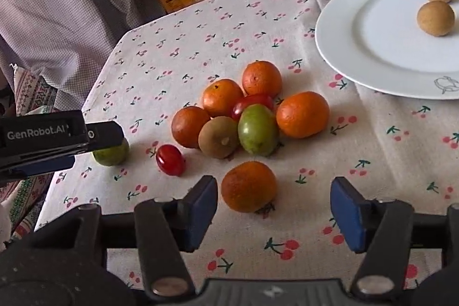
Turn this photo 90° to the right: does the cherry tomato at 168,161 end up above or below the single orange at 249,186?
above

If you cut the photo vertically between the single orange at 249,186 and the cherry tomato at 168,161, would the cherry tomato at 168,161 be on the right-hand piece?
no

